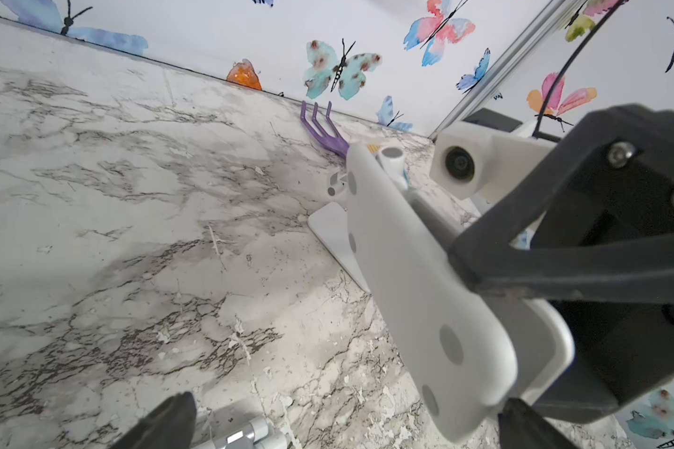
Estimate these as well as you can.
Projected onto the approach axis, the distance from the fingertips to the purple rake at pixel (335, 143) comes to 440 mm.
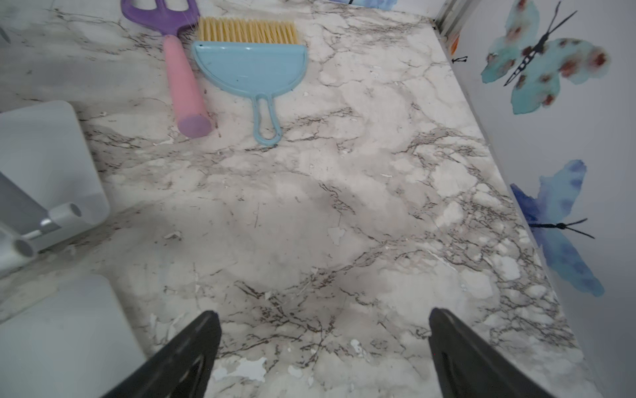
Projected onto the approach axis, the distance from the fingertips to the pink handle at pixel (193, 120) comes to 129 mm.
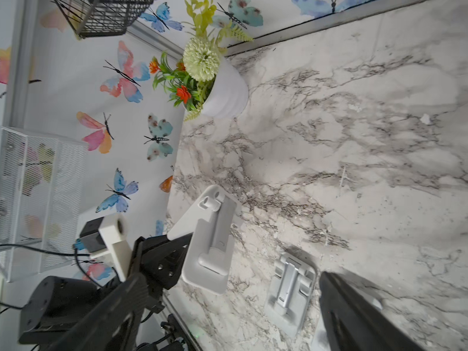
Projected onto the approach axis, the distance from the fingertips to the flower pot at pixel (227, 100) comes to 362 mm.
